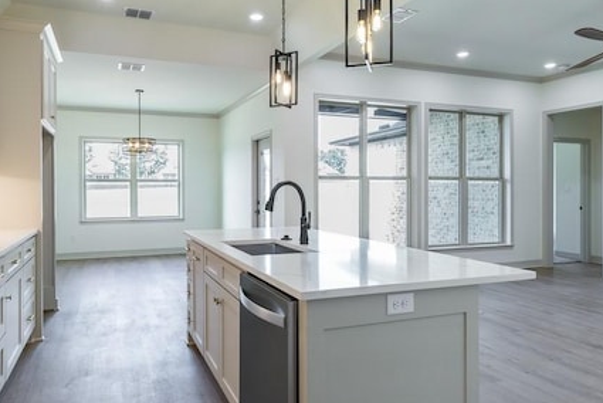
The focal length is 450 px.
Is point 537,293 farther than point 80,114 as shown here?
No

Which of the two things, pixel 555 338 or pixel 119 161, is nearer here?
pixel 555 338

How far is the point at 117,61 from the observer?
16.0 feet

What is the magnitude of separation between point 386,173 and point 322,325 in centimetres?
496

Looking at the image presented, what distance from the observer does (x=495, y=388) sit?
301 cm

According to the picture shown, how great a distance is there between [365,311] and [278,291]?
350 mm

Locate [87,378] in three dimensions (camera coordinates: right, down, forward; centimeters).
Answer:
(-146, 119, 304)

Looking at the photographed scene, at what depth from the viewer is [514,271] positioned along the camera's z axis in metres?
1.96

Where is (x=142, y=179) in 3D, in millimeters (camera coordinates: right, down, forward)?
(-3014, -422, 8324)

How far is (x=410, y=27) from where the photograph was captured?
16.2 ft

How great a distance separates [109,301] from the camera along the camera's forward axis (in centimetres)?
501

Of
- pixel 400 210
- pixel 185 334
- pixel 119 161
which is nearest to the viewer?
pixel 185 334

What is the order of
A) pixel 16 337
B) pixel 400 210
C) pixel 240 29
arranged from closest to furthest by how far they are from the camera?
pixel 16 337 < pixel 240 29 < pixel 400 210

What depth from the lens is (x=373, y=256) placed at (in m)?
2.45

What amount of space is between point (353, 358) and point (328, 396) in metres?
0.17

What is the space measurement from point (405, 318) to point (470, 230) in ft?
18.3

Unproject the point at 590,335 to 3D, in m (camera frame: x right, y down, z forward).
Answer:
(2.43, 1.12, 4.08)

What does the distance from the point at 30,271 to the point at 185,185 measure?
507cm

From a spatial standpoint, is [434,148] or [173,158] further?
[173,158]

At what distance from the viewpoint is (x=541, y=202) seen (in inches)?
288

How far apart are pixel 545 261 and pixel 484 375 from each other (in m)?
4.96

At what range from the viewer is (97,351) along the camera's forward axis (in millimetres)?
3513

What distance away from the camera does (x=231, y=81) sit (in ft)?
19.1
